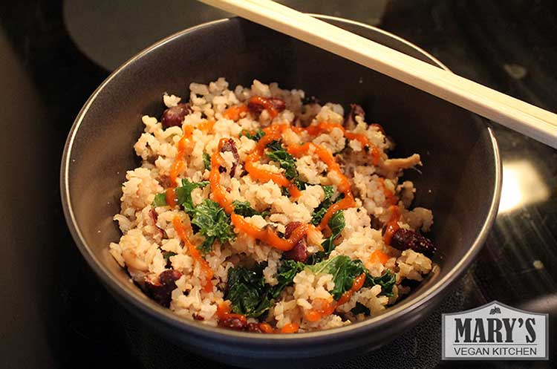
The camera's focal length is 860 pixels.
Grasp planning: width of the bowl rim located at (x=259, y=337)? Looks like 13.1 cm.
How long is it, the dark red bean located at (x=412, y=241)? 1.6 cm end to end.
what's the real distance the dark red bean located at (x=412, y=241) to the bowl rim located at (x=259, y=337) Roughly 8.2 cm.
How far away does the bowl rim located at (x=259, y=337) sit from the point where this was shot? Somewhere near 26.3 cm.
